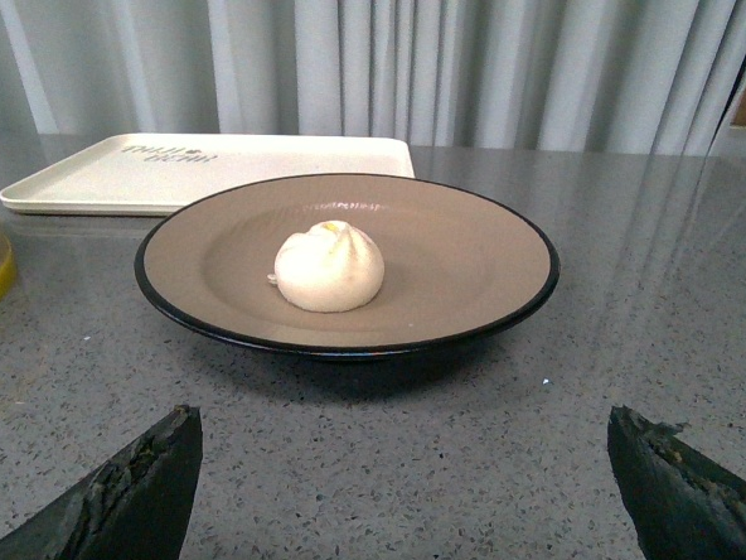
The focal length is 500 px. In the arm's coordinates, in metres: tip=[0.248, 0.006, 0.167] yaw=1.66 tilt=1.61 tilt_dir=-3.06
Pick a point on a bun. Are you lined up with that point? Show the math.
Bun: at (327, 268)
Where the gripper would land if lowered straight down: below the image
Gap right in the image: about -0.022 m
Gap up in the image: about 0.150 m
Image right, in the arm's axes = (cos(yaw), sin(yaw)) = (cos(1.66), sin(1.66)) = (-0.089, 0.996)
Image up, in the arm's axes = (-sin(yaw), cos(yaw)) = (-0.996, -0.089)
Move = gap right * image right + gap up * image up = -0.022 * (-0.089, 0.996) + 0.150 * (-0.996, -0.089) = (-0.147, -0.035) m
Goal = tip + move = (0.248, 0.006) + (-0.147, -0.035) = (0.101, -0.029) m
Length of the move = sqrt((-0.147)^2 + (-0.035)^2) = 0.151 m
Lined up (within 0.02 m)? 0.151 >= 0.02, so no
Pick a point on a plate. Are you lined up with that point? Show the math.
Plate: at (480, 273)
Where the gripper would land if lowered straight down: below the image
Gap right in the image: about 0.062 m
Gap up in the image: about 0.181 m
Image right, in the arm's axes = (cos(yaw), sin(yaw)) = (cos(1.66), sin(1.66)) = (-0.089, 0.996)
Image up, in the arm's axes = (-sin(yaw), cos(yaw)) = (-0.996, -0.089)
Move = gap right * image right + gap up * image up = 0.062 * (-0.089, 0.996) + 0.181 * (-0.996, -0.089) = (-0.186, 0.046) m
Goal = tip + move = (0.248, 0.006) + (-0.186, 0.046) = (0.062, 0.052) m
Length of the move = sqrt((-0.186)^2 + 0.046^2) = 0.192 m
Lined up (within 0.02 m)? 0.192 >= 0.02, so no
